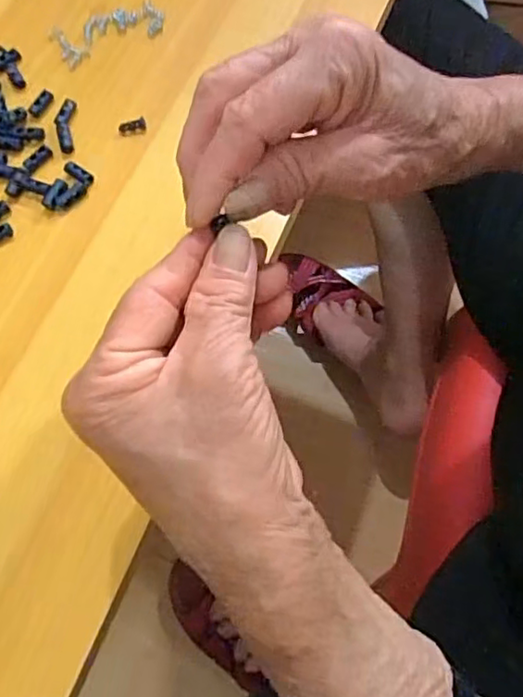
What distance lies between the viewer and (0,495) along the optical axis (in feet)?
1.004

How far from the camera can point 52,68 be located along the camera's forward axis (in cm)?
38.3

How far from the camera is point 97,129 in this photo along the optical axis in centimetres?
36.3

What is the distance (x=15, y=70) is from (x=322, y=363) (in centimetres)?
54.2

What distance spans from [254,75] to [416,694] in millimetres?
227

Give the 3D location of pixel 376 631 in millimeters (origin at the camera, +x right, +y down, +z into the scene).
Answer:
(41, 98, 231)

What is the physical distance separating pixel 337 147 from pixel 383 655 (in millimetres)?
180

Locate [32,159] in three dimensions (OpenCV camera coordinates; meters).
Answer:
(-0.139, -0.116, 0.359)

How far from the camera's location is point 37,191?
1.154 feet

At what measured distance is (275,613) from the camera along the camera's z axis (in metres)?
0.205

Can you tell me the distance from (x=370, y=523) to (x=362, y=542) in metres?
0.024

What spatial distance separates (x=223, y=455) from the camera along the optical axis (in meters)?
0.199

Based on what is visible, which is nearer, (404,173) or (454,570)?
(404,173)

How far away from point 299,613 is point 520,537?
0.902ft

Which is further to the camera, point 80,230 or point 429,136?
point 80,230

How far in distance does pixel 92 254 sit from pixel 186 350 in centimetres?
15.6

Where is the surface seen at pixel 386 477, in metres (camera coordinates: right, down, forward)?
(0.157, 0.155, 0.785)

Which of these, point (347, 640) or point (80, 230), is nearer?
point (347, 640)

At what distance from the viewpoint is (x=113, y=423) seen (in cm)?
20.6

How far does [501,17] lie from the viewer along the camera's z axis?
957 mm

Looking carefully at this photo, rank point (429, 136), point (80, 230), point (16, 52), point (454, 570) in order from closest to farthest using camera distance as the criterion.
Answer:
1. point (429, 136)
2. point (80, 230)
3. point (16, 52)
4. point (454, 570)

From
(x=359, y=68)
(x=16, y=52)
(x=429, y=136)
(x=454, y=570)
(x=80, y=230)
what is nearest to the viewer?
(x=359, y=68)

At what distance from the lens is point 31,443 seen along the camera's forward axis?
312mm
